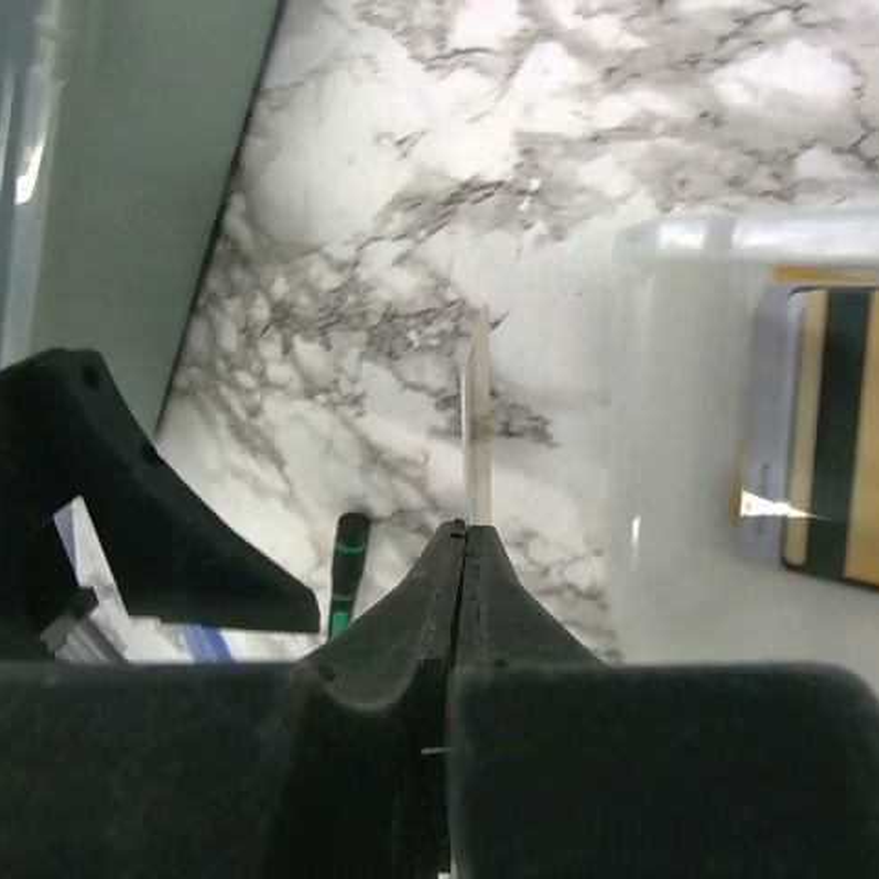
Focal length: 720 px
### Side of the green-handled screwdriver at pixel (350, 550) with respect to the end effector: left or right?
Left.

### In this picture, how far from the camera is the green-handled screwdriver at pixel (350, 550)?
Approx. 38.0 cm.

